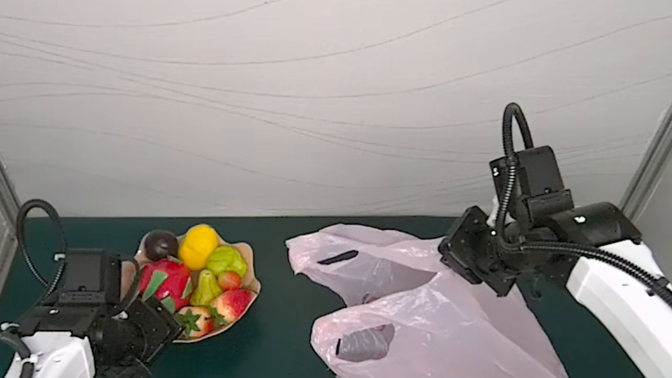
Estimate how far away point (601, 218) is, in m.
0.602
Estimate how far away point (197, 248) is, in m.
1.096
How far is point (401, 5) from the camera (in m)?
0.949
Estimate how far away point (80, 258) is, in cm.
70.9
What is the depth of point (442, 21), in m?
0.966
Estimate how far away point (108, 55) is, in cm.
100.4
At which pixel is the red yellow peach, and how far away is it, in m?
(236, 299), 1.030 m
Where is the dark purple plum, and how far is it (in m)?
(160, 245), 1.091 m
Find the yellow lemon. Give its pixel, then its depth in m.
(199, 243), 1.096 m
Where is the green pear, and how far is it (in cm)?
(206, 293), 104.4 cm
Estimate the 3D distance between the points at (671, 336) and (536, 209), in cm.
18.5
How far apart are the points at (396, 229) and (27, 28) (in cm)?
64.2
